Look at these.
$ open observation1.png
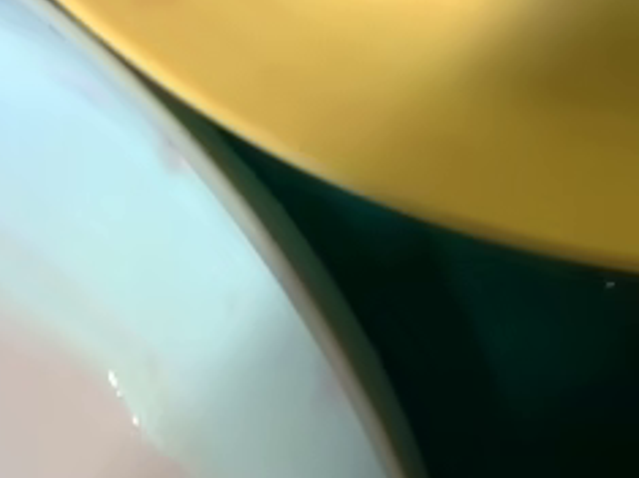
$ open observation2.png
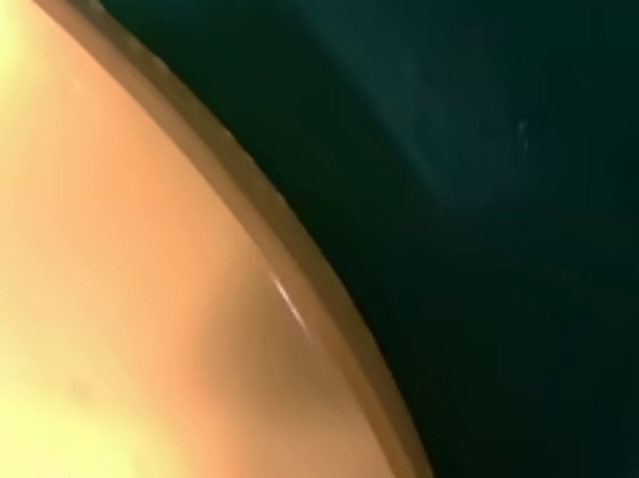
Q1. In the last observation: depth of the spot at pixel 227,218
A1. Its depth is about 8.7 cm.

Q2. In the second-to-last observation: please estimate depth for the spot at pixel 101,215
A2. Estimated at 11.3 cm.

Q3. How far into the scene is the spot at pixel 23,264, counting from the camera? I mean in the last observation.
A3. Estimated at 9.9 cm.

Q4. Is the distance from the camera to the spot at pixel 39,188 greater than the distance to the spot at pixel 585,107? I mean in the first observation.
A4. yep

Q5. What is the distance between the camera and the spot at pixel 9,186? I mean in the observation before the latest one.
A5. The spot at pixel 9,186 sits about 12.0 cm away.

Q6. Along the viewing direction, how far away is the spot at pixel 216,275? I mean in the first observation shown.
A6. It's roughly 10.5 cm from the lens.

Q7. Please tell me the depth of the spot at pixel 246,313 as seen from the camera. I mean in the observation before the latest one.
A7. Close to 10.4 cm.

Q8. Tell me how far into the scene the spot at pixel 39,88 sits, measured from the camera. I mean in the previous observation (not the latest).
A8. 11.4 cm, roughly.

